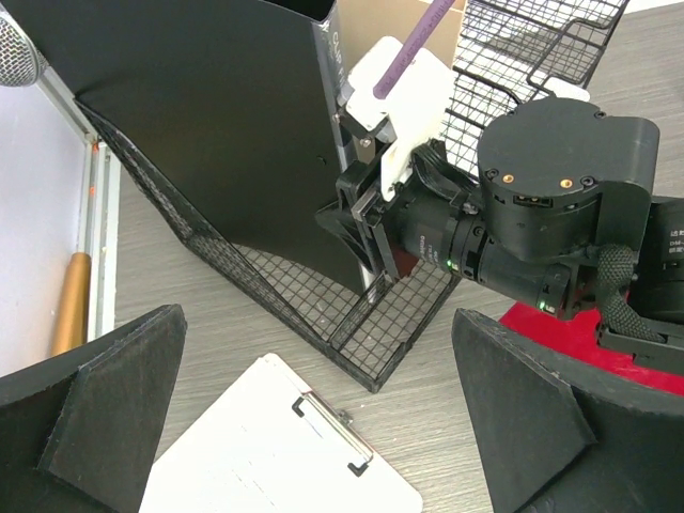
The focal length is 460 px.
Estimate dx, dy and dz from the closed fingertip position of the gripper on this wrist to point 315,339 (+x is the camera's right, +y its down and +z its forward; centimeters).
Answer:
(-2.1, 7.3, 36.0)

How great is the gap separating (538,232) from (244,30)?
0.588 ft

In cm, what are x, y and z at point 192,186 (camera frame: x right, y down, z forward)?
(-15.2, -7.1, 46.5)

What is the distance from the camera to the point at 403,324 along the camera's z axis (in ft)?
1.68

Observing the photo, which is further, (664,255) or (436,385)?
(436,385)

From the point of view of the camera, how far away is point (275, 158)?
346mm

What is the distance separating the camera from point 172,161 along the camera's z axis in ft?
1.41

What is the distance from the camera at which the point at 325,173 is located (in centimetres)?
33.0

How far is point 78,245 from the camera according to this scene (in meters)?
0.62

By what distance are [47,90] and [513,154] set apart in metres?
0.67

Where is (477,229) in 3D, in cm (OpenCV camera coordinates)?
(7.6, -1.5, 26.5)

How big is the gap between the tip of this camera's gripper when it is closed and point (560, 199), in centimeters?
10.9

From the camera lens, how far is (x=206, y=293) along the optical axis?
54.5 cm

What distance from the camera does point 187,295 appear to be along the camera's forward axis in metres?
0.55

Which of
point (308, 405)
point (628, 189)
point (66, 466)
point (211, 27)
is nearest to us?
point (66, 466)

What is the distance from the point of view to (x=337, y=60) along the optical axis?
247 millimetres

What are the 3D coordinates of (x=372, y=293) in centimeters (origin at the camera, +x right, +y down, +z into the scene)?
(3.3, 4.1, 51.5)

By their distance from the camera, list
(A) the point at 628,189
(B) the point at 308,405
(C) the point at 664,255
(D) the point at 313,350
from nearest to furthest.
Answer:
(A) the point at 628,189 < (C) the point at 664,255 < (B) the point at 308,405 < (D) the point at 313,350

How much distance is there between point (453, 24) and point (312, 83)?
0.11 meters

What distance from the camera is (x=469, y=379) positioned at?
0.437ft

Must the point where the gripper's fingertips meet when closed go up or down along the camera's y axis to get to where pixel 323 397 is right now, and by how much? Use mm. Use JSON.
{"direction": "down", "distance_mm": 129}

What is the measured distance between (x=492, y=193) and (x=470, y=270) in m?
0.08

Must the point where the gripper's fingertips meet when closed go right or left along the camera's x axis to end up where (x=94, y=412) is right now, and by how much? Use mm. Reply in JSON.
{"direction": "left", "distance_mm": 40}

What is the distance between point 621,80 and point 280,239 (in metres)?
0.53

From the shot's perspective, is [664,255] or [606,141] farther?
[664,255]

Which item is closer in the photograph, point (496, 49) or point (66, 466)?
point (66, 466)

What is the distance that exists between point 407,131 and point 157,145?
264 mm
